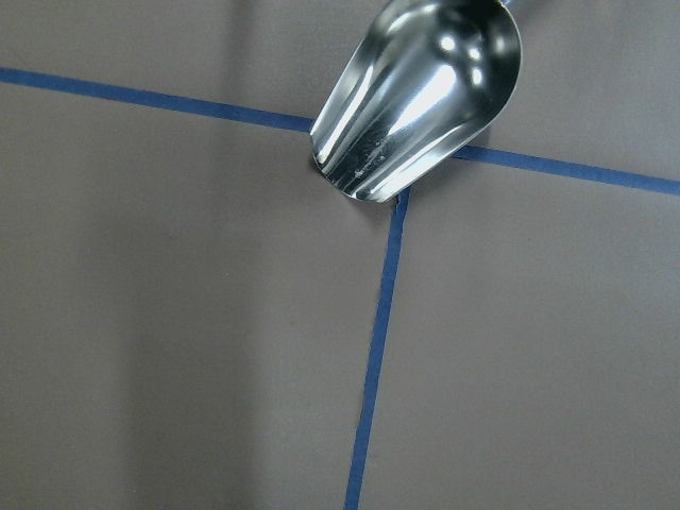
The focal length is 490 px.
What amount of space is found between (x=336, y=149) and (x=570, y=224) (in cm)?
17.6

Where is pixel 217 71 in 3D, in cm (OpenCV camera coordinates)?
(-8.5, -12.4, 33.5)

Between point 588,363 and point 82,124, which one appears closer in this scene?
point 82,124

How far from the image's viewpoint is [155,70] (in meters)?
0.333

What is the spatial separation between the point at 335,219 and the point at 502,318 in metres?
0.139

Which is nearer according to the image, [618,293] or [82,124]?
[82,124]

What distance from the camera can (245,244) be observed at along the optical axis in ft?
1.122

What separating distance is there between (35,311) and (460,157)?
1.027 feet

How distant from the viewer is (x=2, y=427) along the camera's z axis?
340mm

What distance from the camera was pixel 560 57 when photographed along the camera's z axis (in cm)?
34.5

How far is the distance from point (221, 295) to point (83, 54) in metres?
0.187

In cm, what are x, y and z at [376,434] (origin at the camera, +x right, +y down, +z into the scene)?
(2.5, 13.0, 35.3)

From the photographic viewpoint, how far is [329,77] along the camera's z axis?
13.35 inches

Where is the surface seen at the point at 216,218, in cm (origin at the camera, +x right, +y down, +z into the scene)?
(-8.7, -2.4, 34.0)

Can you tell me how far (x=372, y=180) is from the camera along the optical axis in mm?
331

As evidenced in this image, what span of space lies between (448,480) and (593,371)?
5.20 inches

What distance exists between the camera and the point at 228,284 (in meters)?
0.343

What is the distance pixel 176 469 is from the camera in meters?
0.348

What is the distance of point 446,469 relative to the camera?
14.05 inches

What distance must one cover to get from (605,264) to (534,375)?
0.095m
